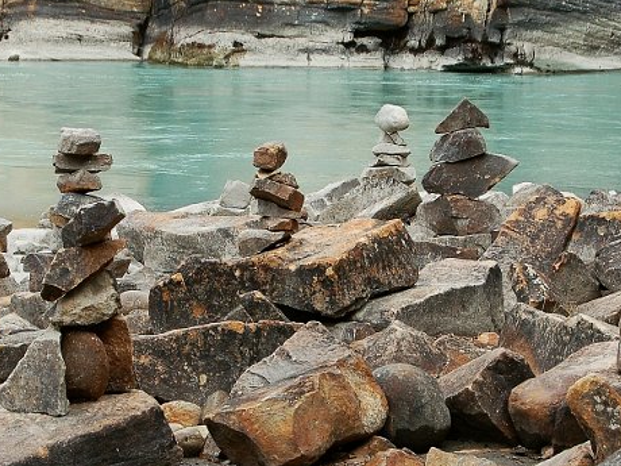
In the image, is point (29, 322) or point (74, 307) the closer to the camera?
point (74, 307)

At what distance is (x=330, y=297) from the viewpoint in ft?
25.3

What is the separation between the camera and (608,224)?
9489mm

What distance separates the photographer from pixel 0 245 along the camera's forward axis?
12993 mm

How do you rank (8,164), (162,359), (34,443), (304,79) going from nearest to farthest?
(34,443) → (162,359) → (8,164) → (304,79)

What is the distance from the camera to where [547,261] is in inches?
372

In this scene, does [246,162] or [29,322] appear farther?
[246,162]

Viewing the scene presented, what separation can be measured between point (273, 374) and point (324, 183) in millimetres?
16549

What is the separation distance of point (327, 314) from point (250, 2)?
5922cm

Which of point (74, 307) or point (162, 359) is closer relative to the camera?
point (74, 307)

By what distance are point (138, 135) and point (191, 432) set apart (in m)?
24.5

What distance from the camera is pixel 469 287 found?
26.3 feet

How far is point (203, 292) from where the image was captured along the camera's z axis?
8.03m

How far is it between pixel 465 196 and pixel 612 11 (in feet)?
172

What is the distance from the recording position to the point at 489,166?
11.6 meters

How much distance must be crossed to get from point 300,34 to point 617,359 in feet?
195

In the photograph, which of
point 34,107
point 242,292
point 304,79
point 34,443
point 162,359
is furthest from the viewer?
point 304,79

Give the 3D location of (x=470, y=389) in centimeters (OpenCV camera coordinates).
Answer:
(70, 68, 590)

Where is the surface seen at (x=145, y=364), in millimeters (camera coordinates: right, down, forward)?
(-808, 640, 6619)

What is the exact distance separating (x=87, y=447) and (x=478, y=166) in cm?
694

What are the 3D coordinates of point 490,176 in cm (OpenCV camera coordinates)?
(154, -48, 1151)

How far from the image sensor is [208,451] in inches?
233

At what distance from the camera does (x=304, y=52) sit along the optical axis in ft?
207
